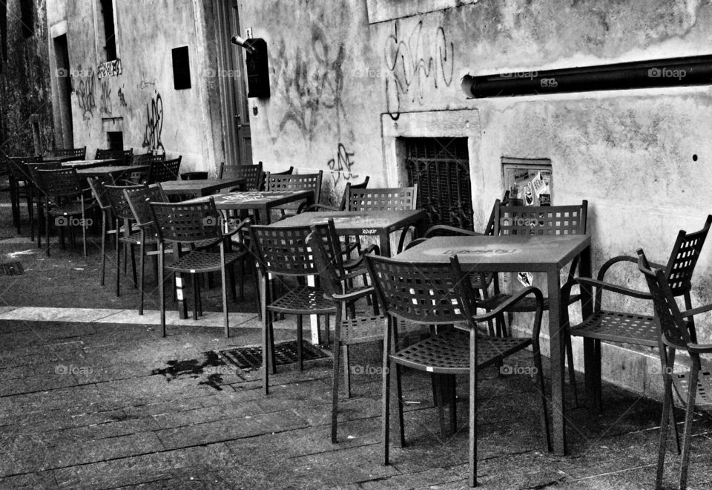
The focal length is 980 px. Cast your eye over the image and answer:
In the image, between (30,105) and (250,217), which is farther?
(30,105)

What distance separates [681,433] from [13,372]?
427cm

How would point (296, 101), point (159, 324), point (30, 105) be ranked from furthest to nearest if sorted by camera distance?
point (30, 105) → point (296, 101) → point (159, 324)

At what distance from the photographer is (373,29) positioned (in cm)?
816

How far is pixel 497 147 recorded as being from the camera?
6676mm

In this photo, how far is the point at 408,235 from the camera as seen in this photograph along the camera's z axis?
8156mm

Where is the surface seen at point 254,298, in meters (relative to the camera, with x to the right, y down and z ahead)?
(-0.90, 0.47, 8.69)

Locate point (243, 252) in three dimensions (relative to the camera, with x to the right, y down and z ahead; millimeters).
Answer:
(-889, 62, 7723)

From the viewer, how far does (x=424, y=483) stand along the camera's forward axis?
14.3ft

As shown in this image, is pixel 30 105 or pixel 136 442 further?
pixel 30 105

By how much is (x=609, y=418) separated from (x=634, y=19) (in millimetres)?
2152

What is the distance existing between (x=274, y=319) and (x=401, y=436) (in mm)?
3137

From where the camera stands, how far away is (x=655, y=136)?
17.3 ft

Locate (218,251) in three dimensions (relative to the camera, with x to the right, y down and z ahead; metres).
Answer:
(-1.41, 0.06, 9.98)

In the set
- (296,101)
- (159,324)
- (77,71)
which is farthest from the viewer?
(77,71)

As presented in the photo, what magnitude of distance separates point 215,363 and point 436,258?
2.18 metres

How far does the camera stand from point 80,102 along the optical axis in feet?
65.0

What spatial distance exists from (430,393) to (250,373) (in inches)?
50.2

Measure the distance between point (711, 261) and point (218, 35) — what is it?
857 cm

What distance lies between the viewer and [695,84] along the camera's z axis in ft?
16.3

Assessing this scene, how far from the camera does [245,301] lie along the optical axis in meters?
8.52

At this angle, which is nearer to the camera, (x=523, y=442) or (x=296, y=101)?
(x=523, y=442)

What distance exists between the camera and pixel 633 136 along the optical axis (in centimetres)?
542
